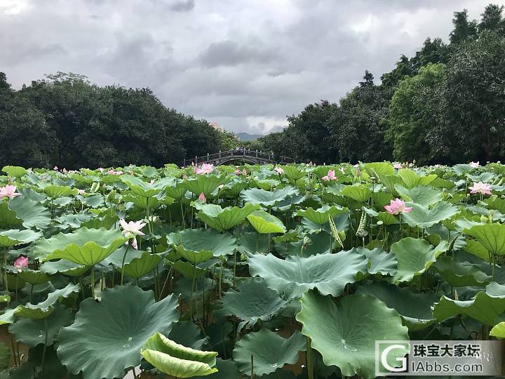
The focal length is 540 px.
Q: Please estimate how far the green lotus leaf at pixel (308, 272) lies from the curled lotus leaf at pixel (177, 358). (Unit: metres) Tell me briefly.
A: That's roughly 0.67m.
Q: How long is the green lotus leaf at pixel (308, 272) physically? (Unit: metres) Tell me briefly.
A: It's about 0.51m long.
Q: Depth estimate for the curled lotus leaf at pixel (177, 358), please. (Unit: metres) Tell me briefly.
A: Somewhere near 2.27m.
